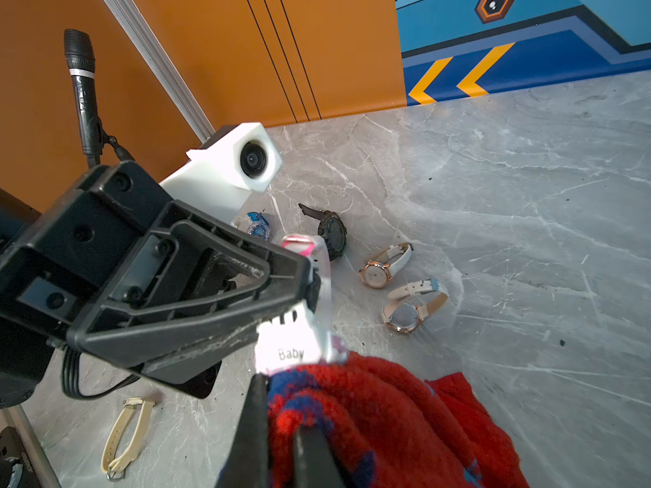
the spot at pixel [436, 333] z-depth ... 28.2 centimetres
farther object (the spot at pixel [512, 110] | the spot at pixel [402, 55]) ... The spot at pixel [402, 55]
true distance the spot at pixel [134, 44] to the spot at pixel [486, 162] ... 84.1 centimetres
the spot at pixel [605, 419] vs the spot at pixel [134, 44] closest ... The spot at pixel [605, 419]
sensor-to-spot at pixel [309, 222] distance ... 43.7 centimetres
